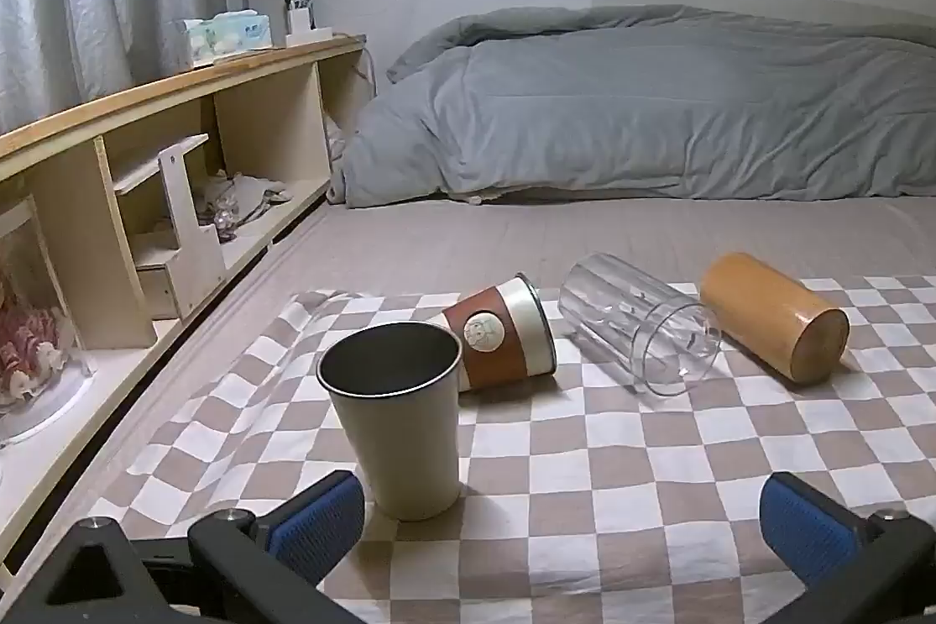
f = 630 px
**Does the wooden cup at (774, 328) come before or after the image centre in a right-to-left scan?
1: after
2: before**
2

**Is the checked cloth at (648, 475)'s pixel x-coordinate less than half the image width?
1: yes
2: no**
2

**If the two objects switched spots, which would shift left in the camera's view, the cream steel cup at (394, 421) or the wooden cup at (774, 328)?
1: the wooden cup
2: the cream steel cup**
1

